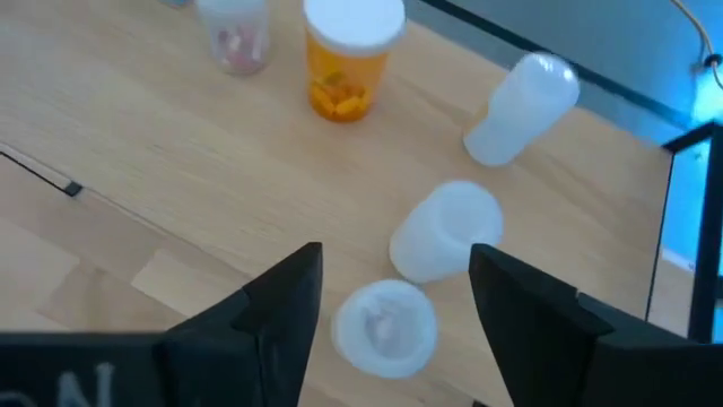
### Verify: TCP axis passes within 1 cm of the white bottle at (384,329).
no

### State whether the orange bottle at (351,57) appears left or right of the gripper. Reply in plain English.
The orange bottle at (351,57) is positioned to the gripper's left.

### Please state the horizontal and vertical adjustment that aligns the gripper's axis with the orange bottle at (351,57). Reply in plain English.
The in-plane displacement from the gripper axis to the orange bottle at (351,57) amounts to 1.5 cm to the left and 5.8 cm up.

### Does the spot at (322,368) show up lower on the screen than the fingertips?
Yes.

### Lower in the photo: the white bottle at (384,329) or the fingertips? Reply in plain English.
In the photo, the white bottle at (384,329) appears lower than the fingertips.

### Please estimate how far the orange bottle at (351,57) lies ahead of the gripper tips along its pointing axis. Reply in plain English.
The approach-axis offset between the TCP and the orange bottle at (351,57) is 7.8 cm.

